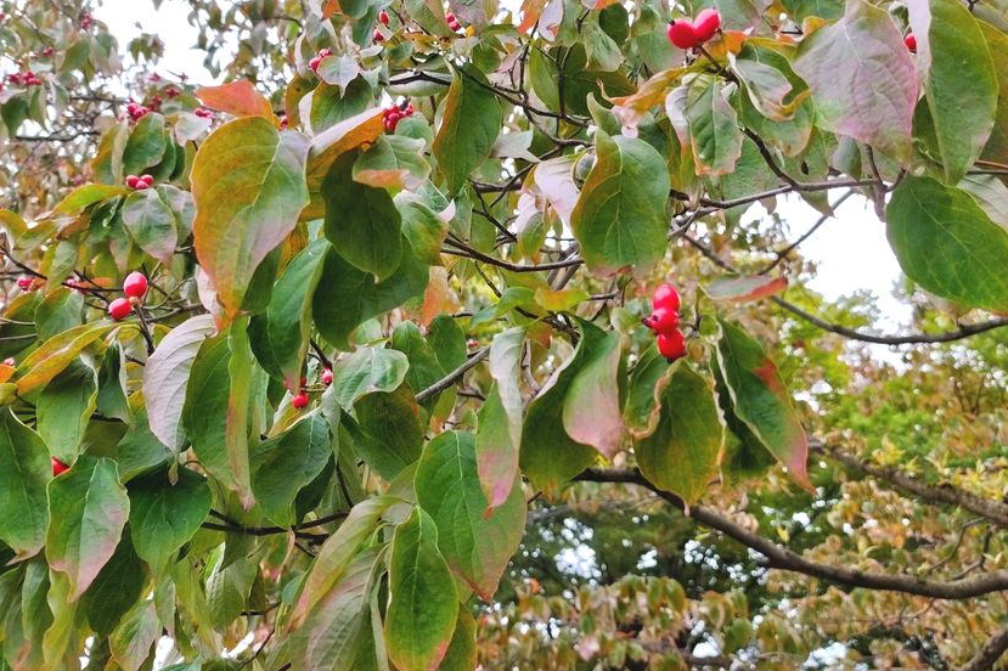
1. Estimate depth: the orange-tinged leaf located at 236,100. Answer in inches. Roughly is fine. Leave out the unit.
22
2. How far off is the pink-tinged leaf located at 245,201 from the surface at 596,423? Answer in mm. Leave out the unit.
170
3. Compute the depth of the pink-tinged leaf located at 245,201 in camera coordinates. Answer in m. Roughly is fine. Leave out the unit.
0.51
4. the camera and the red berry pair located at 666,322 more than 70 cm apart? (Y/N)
N.
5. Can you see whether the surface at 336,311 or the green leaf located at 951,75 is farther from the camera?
surface at 336,311
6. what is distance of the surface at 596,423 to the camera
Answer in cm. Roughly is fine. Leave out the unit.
49
